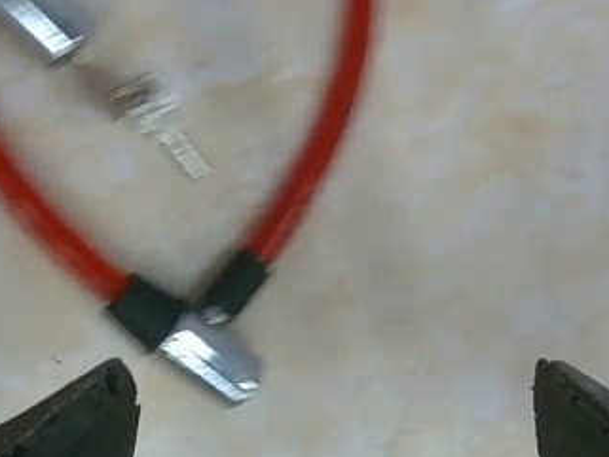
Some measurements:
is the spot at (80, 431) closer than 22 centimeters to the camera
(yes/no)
Yes.
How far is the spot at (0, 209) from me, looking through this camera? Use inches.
It's 10.3 inches away.
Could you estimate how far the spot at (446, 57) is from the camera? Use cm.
Estimated at 32.1 centimeters.
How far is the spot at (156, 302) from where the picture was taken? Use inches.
Roughly 10.3 inches from the viewpoint.
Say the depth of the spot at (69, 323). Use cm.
27.2 centimeters from the camera.
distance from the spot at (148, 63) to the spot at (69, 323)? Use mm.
Just about 99 millimeters.
